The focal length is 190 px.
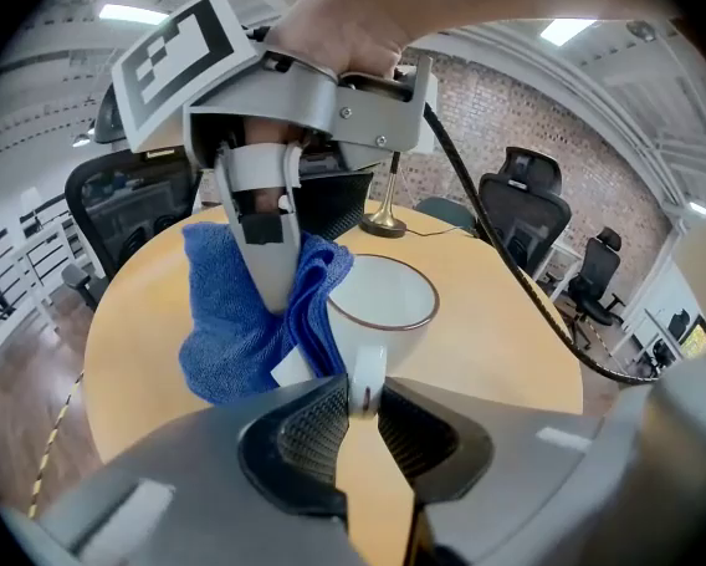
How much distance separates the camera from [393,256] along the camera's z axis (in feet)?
1.19

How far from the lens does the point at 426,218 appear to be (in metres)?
0.69

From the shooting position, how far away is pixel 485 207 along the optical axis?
33.68 inches

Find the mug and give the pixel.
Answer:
[383,304]

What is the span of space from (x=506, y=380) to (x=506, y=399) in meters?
0.03

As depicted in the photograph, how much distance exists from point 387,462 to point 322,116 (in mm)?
220

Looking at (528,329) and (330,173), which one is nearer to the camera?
(330,173)

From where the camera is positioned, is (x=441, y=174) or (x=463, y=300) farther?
(x=441, y=174)

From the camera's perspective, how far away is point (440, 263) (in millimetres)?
374

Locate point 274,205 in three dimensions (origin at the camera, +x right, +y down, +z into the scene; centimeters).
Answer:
(-4.3, -4.2, 9.5)

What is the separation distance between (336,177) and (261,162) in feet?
0.20

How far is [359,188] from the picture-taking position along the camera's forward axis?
0.14 m

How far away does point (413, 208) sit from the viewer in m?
2.12

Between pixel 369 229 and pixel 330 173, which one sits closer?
pixel 330 173

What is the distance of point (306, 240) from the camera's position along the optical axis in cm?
11.4

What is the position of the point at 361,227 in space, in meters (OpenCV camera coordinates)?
(0.020, -0.140, 0.457)

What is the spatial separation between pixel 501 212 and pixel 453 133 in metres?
1.51

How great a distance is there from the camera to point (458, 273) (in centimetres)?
34.9
